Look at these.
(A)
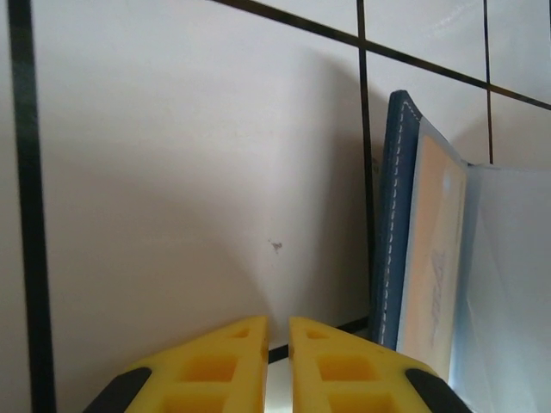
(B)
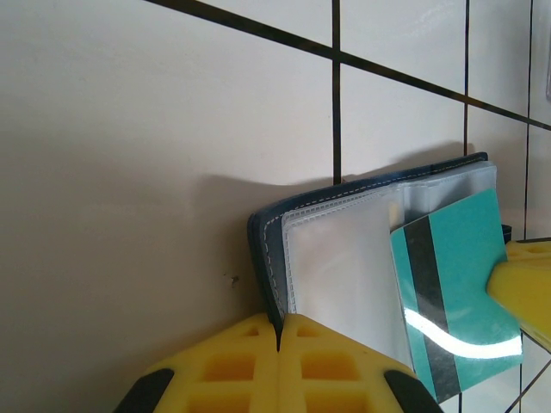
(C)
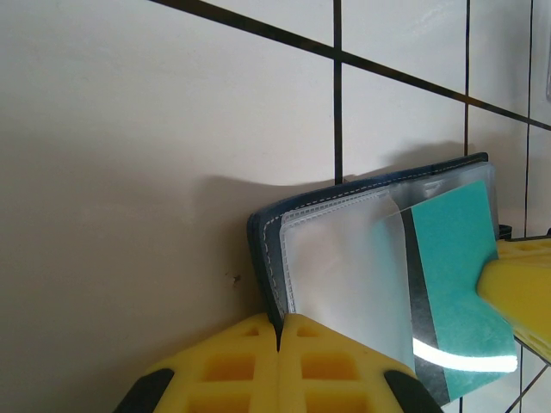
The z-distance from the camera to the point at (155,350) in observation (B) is 3 inches.
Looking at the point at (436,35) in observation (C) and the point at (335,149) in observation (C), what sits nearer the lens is the point at (335,149) in observation (C).
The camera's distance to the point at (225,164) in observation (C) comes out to 3 inches.
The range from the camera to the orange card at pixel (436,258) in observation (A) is 4 inches.
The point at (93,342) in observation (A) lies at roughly 3 inches from the camera.
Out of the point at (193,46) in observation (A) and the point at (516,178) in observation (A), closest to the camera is the point at (193,46) in observation (A).
